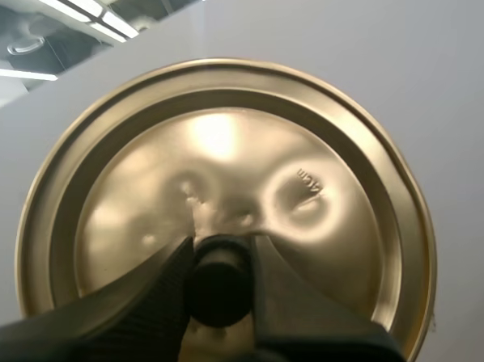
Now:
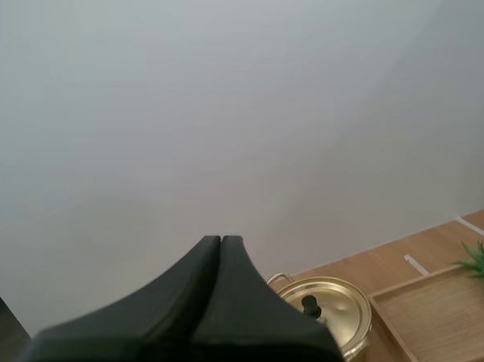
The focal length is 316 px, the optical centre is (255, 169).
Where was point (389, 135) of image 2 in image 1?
out of view
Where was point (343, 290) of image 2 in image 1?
out of view
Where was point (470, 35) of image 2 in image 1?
out of view
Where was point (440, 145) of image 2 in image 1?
out of view
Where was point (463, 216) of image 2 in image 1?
out of view
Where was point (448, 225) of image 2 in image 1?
out of view
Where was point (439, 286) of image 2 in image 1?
out of view
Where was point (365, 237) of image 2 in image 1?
out of view
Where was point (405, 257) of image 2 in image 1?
out of view
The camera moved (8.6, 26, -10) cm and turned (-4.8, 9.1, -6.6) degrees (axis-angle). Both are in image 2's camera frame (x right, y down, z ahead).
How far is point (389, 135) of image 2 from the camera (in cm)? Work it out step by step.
In image 1: out of view, so can't triangulate
Depth by eye ≈ 62.7 cm
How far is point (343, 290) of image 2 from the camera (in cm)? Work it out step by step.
In image 1: out of view, so can't triangulate
Depth by eye ≈ 48.3 cm
